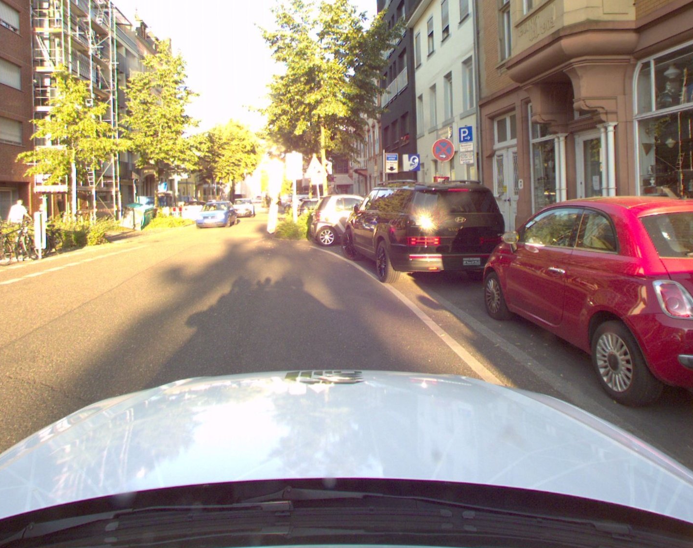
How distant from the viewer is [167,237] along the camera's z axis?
62.1 feet

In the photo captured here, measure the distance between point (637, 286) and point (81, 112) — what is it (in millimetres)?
17853

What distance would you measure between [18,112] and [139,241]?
11.4 meters

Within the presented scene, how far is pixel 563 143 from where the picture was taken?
10.9 metres

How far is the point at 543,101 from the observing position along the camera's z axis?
420 inches

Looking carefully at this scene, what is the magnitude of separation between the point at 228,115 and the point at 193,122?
47311 mm

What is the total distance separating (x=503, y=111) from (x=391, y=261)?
30.2 ft

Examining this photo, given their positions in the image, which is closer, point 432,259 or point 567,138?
point 432,259

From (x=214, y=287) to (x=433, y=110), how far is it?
17069 millimetres

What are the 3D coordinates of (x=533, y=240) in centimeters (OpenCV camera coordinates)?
(195, -37, 508)

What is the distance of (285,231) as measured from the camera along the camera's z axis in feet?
58.0

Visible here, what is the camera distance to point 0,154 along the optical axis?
2040cm

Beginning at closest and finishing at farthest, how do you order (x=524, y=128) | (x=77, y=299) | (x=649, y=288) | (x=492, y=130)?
(x=649, y=288)
(x=77, y=299)
(x=524, y=128)
(x=492, y=130)

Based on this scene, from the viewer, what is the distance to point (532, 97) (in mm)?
10746

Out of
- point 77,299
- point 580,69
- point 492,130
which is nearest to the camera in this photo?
point 77,299

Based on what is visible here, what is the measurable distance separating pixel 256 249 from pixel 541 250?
9.54 metres

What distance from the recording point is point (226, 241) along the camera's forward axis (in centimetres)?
1612

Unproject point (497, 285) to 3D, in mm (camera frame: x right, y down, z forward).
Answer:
(1794, 103, 5878)

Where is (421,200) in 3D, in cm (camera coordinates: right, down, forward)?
(116, -115, 738)

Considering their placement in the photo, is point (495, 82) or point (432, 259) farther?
point (495, 82)

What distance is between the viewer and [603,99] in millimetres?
9106

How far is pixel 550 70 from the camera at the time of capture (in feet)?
31.5

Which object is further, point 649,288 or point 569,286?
point 569,286
